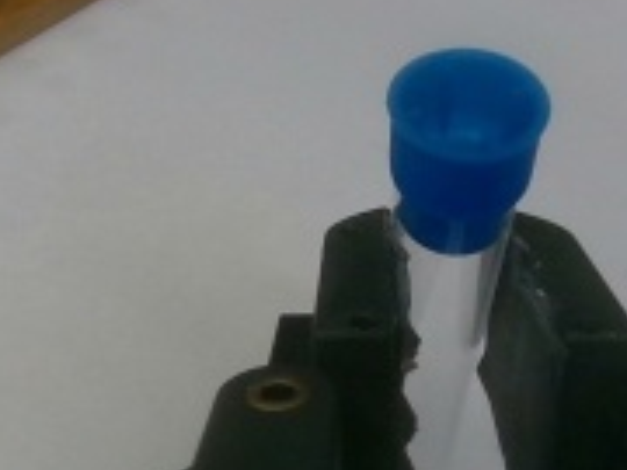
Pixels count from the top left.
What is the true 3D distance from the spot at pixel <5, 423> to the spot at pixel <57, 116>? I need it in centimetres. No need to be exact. 14 cm
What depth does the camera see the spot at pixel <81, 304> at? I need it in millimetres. 266 mm
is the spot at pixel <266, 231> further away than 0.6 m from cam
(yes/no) No
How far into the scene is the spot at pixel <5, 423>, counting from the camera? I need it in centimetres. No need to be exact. 24 cm
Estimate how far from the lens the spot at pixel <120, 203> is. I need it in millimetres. 296 mm
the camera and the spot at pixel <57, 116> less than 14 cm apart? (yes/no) No
